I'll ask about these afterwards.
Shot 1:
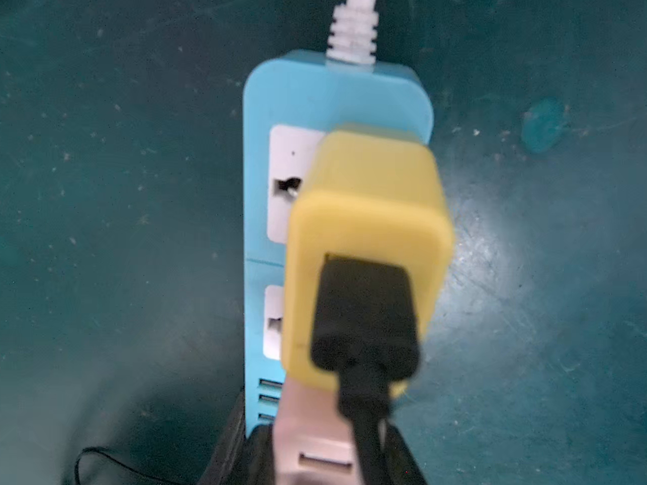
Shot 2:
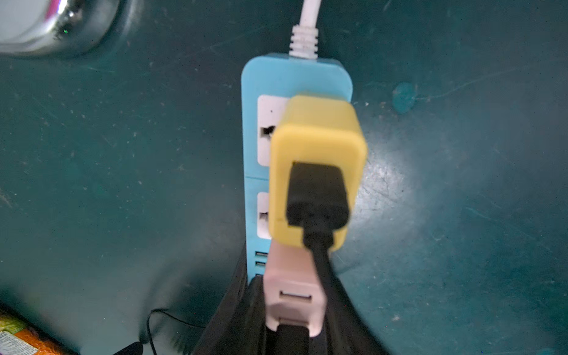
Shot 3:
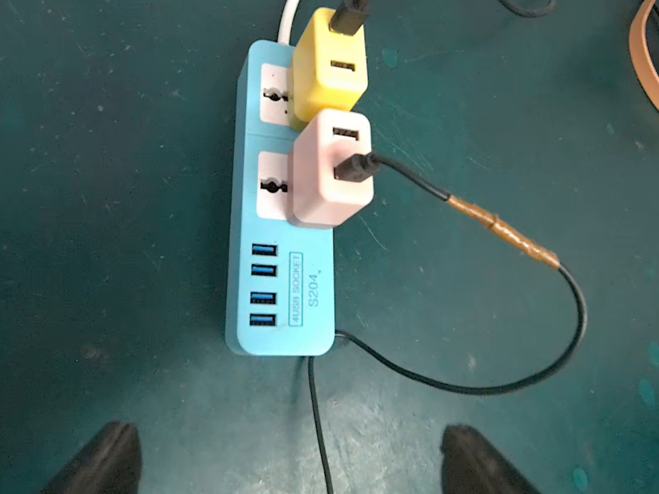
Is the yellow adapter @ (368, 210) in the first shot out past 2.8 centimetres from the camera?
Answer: yes
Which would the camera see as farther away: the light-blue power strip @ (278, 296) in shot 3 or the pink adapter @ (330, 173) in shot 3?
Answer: the light-blue power strip
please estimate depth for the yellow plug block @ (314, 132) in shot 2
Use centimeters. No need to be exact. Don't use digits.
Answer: six centimetres
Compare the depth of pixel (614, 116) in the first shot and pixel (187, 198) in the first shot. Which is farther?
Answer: pixel (187, 198) in the first shot
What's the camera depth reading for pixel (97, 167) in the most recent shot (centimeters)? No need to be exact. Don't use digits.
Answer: twenty centimetres
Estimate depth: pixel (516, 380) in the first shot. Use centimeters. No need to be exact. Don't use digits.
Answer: sixteen centimetres
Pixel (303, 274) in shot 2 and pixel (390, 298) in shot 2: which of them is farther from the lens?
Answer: pixel (390, 298) in shot 2
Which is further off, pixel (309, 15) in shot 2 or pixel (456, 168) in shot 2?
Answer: pixel (456, 168) in shot 2
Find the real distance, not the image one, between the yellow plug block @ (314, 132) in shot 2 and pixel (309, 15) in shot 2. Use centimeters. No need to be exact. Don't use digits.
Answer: five centimetres
